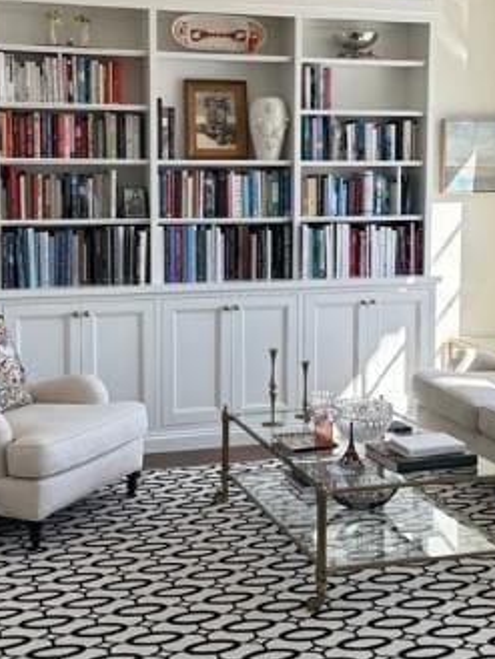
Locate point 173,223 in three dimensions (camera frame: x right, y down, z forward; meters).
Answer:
(-0.38, -0.54, 5.64)

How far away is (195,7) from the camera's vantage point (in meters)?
5.46

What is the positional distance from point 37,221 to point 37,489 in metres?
1.61

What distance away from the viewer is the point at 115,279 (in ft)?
18.2

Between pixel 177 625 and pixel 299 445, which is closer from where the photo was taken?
pixel 177 625

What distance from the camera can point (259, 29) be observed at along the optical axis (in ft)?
18.9

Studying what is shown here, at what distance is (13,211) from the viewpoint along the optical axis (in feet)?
17.8

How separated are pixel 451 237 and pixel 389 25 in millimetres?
1252

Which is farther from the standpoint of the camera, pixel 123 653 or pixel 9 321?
pixel 9 321

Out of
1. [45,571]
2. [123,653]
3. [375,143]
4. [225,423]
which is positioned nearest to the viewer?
[123,653]

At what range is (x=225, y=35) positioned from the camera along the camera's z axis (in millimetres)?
5697

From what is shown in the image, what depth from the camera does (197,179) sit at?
5.69m

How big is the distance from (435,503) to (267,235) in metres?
1.88

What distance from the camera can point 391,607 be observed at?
12.7 feet

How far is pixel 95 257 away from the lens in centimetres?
553

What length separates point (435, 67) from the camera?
6.22 meters

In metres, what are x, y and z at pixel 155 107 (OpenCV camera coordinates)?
(-0.45, -1.09, 5.43)

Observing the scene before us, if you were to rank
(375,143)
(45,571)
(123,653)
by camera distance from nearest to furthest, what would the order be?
(123,653), (45,571), (375,143)

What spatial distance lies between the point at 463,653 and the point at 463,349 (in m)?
2.76

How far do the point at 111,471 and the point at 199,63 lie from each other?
7.48 feet

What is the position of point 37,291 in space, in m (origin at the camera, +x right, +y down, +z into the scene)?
(-1.00, -0.18, 5.34)

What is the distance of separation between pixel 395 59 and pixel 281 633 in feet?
11.9
